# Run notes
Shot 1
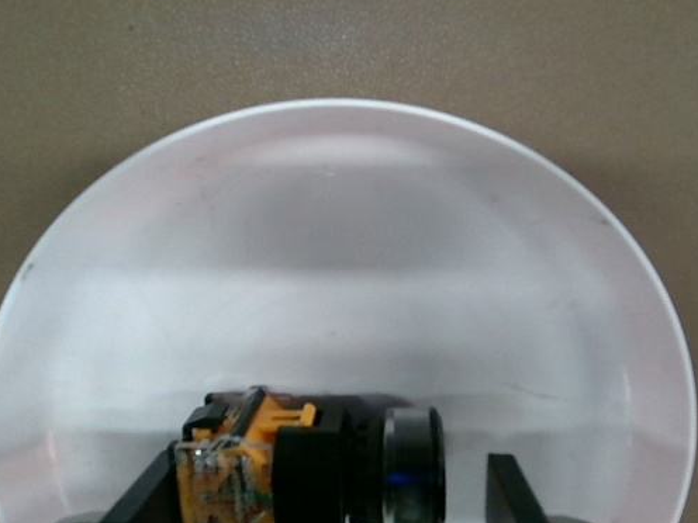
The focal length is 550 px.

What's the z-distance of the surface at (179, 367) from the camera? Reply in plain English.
Roughly 15.4 cm from the viewpoint.
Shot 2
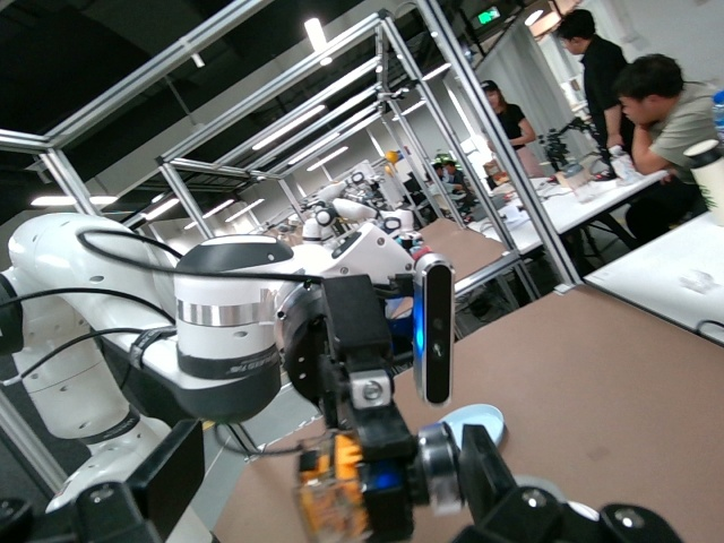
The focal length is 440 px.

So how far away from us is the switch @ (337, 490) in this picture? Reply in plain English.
Around 25.9 cm.
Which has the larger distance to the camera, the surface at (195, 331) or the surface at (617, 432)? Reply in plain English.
That would be the surface at (617, 432).
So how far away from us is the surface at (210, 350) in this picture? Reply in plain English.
It's 36.1 cm away.
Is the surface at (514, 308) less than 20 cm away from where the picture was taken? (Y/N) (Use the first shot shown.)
Y
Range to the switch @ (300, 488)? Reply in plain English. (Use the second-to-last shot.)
The camera is 12.8 cm from the switch @ (300, 488).
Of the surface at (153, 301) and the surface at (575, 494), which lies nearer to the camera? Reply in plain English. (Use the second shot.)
The surface at (153, 301) sits closer.
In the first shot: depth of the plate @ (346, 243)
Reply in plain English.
Somewhere near 14.6 cm.
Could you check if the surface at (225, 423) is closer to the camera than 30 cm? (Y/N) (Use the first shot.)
Y
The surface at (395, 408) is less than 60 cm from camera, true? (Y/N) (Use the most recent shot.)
Y
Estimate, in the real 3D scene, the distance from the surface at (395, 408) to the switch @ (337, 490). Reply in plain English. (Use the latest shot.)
approx 6.2 cm
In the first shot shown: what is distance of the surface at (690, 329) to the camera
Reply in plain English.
It's about 15.0 cm away.
